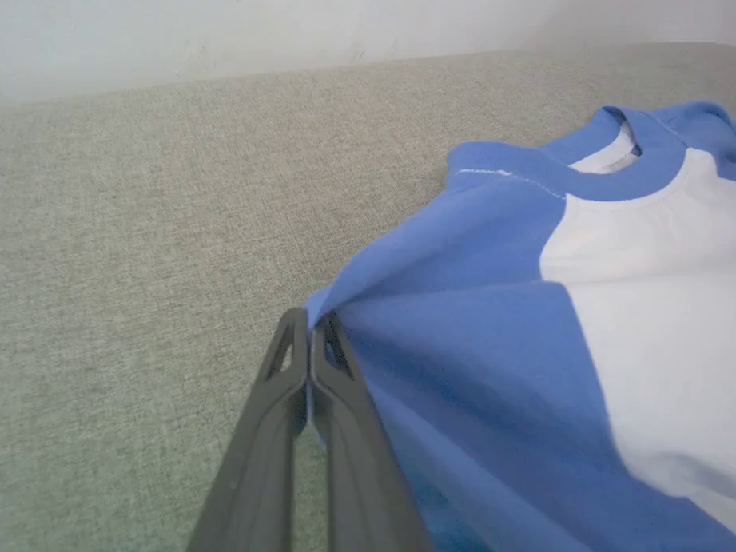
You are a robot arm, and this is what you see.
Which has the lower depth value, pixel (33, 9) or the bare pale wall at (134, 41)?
pixel (33, 9)
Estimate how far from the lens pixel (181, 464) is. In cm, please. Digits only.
11.1
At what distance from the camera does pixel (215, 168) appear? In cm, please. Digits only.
18.3
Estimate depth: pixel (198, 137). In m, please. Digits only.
0.195
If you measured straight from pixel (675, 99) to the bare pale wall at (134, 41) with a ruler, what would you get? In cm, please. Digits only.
43.4
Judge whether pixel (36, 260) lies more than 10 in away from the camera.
No.
